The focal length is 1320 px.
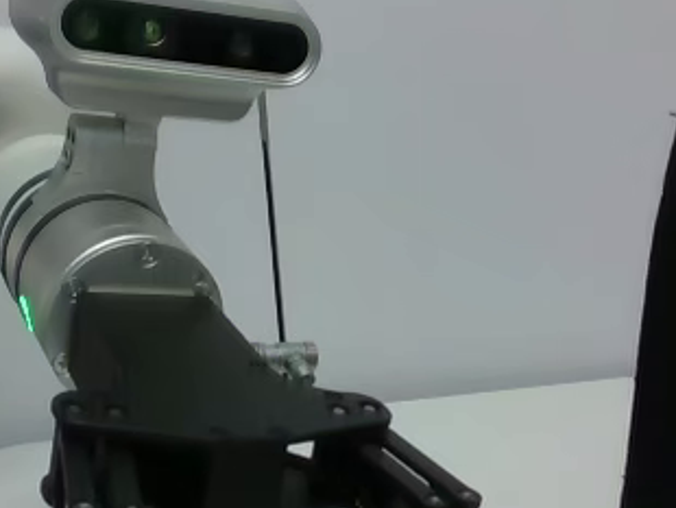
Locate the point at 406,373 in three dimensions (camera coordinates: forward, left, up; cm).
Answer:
(84.2, -4.4, -7.7)

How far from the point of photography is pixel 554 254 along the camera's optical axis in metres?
0.848

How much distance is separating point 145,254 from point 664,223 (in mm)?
169

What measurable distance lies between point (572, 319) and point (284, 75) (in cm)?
44.6

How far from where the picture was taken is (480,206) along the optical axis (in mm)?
834

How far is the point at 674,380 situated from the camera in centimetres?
36.9

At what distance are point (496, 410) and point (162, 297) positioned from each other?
0.395m

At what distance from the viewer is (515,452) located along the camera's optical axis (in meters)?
0.711

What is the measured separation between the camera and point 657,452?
375 mm

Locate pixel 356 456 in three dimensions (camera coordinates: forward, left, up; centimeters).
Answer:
(36.8, -0.5, -5.7)

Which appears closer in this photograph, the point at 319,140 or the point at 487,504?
the point at 487,504

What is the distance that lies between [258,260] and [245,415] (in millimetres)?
461

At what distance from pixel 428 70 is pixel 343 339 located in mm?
174

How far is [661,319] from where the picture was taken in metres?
0.372

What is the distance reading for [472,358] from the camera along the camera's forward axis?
2.784 ft

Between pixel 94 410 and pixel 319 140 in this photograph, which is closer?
pixel 94 410

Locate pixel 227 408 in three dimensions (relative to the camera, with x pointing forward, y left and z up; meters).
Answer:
(0.357, 0.030, -0.042)

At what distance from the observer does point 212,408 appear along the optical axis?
35.6 centimetres

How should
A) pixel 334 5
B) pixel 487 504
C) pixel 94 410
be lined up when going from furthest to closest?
pixel 334 5, pixel 487 504, pixel 94 410

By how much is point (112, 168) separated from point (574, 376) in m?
0.468

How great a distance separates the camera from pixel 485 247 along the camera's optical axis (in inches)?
33.02

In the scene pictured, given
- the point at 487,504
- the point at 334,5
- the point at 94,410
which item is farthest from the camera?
the point at 334,5
